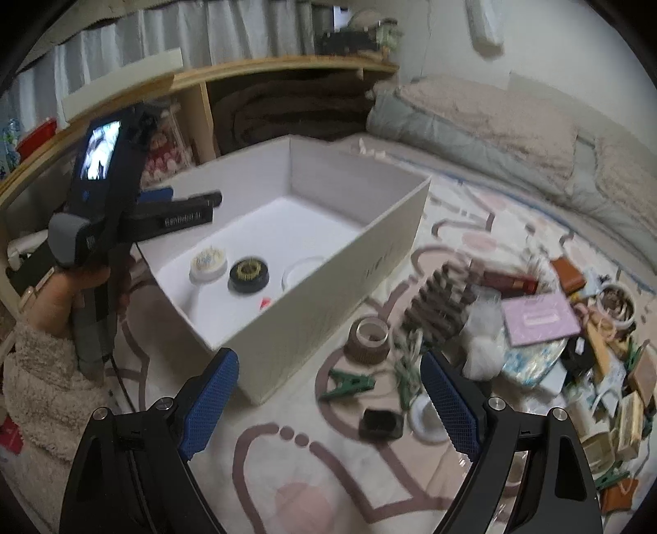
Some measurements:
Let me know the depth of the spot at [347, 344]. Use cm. Around 25.1 cm.
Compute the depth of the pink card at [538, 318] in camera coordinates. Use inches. Around 8.2 in.
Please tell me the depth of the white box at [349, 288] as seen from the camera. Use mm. Around 235 mm.
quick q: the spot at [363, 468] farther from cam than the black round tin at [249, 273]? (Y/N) N.
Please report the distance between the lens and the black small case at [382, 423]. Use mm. Around 175 mm.
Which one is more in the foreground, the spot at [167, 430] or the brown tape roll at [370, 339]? The spot at [167, 430].
